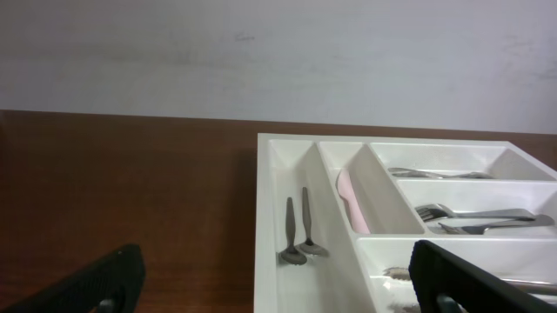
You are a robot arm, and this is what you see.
Q: Tell me the gap between the fingertips and the metal utensil located at (x=433, y=211).
A: 34.1 cm.
